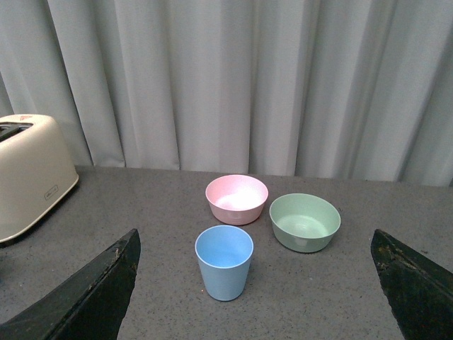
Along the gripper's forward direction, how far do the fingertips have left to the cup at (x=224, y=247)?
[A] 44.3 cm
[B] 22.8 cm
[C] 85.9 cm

B

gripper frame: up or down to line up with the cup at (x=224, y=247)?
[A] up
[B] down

B

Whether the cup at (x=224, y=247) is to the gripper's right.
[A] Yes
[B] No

B

